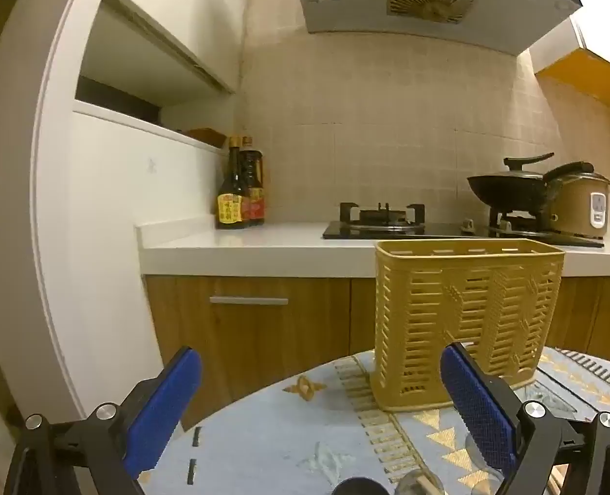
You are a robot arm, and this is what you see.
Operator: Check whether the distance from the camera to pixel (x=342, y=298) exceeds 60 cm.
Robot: no
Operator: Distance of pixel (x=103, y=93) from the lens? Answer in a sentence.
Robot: Along the camera's viewing axis, pixel (x=103, y=93) is 70.1 cm out.
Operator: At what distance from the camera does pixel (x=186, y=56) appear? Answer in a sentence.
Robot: The estimated depth of pixel (x=186, y=56) from the camera is 67.5 cm.
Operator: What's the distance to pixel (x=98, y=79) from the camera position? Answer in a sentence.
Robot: The distance between the lens and pixel (x=98, y=79) is 64.6 cm.
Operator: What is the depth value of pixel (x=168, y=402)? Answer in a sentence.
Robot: The distance between the lens and pixel (x=168, y=402) is 7.7 cm.
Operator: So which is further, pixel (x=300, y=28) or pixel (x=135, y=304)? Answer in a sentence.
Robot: Between pixel (x=300, y=28) and pixel (x=135, y=304), the one lying at greater depth is pixel (x=300, y=28).
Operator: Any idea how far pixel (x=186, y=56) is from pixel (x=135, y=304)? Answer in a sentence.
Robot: The direct distance between pixel (x=186, y=56) and pixel (x=135, y=304) works out to 67.3 cm.
